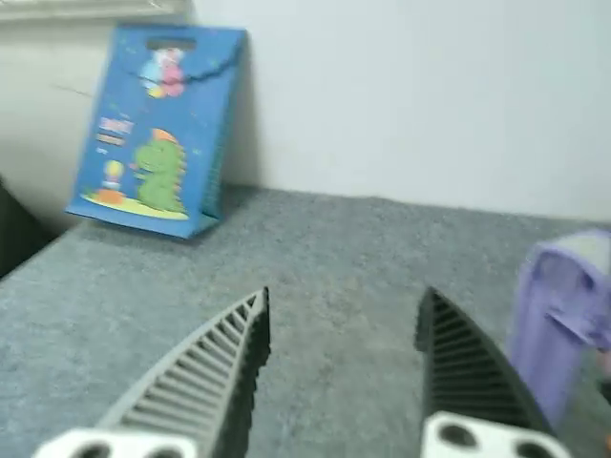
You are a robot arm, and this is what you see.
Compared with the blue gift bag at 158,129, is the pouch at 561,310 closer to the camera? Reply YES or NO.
YES.
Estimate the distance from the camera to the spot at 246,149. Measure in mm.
618 millimetres.
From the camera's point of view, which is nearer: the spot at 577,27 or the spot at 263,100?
The spot at 577,27.
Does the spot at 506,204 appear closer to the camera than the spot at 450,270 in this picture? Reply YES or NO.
NO.
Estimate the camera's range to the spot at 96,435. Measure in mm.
71 millimetres.
